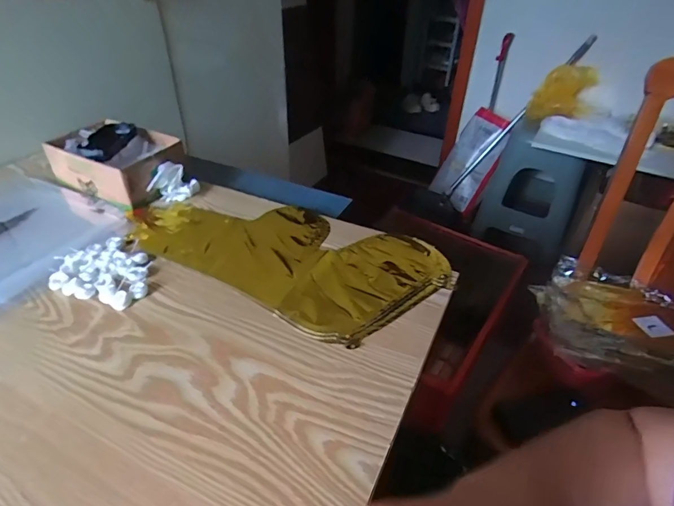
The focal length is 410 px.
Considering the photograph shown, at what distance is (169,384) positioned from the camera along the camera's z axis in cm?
39.3

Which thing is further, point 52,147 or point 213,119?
point 213,119

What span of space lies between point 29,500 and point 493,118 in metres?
2.566

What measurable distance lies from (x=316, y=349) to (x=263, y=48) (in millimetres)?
1433

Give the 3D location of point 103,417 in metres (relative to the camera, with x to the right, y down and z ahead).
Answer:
(-0.209, 0.146, 0.366)

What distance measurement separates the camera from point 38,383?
15.45 inches

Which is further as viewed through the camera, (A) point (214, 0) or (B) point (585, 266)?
(A) point (214, 0)

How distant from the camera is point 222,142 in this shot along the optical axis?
186.0 centimetres

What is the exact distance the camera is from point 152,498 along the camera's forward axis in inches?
12.37

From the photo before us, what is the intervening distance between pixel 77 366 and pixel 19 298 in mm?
150

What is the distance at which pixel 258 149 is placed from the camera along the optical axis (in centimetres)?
183.3

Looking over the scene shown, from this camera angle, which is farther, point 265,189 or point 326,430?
point 265,189

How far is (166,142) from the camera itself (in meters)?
0.693

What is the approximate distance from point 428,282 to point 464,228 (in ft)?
5.338

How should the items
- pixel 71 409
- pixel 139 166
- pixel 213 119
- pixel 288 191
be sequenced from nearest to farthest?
pixel 71 409 < pixel 139 166 < pixel 288 191 < pixel 213 119

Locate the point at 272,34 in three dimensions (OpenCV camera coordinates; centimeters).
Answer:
(-22.6, -77.0, 144.7)

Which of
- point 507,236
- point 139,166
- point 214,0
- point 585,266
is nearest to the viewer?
point 139,166

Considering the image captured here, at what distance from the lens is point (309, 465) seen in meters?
0.334

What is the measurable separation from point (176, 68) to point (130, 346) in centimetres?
166.9

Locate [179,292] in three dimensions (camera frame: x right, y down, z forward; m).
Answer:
(-0.190, 0.048, 0.496)

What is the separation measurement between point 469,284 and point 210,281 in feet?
2.207

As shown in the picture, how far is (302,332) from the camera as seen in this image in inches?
17.58

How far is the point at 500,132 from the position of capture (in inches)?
91.07
